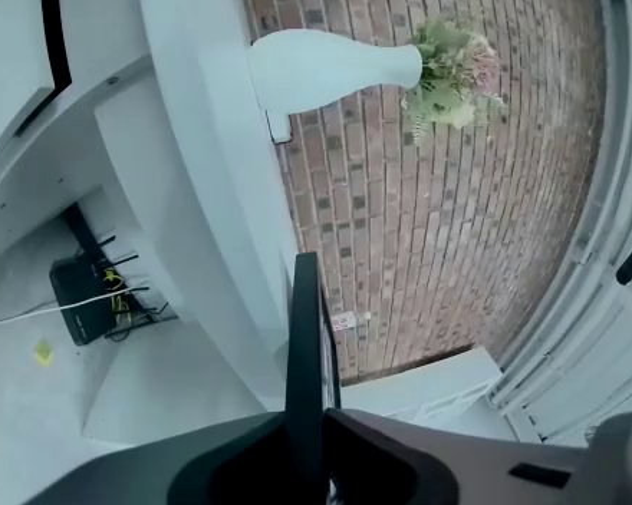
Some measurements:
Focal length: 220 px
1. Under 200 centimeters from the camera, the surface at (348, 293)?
Yes.
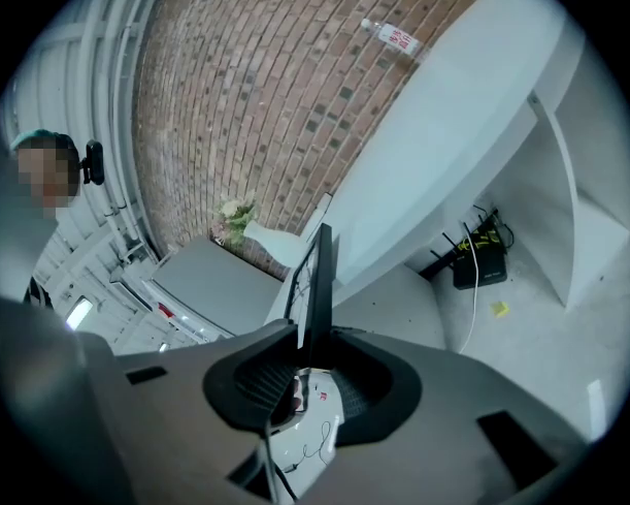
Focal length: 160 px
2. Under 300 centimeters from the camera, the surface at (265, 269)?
Yes.
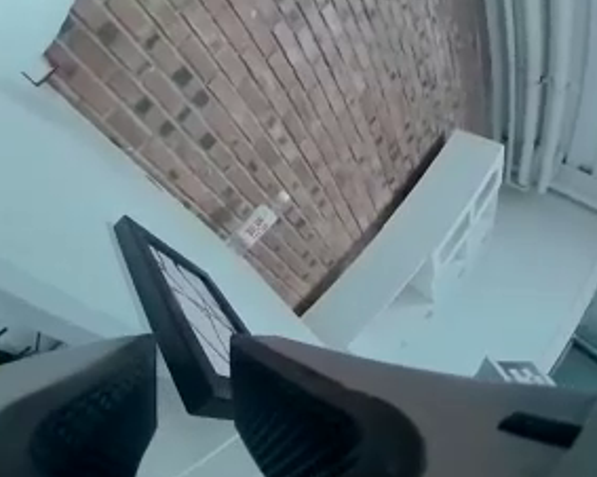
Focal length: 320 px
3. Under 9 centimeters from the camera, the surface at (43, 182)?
No.
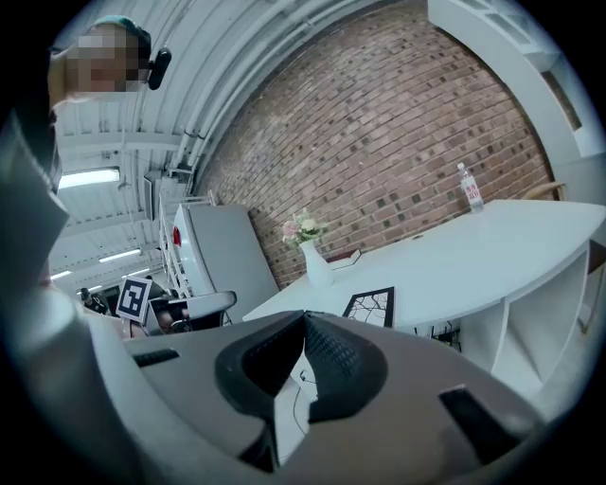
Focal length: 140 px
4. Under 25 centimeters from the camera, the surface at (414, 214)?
No.
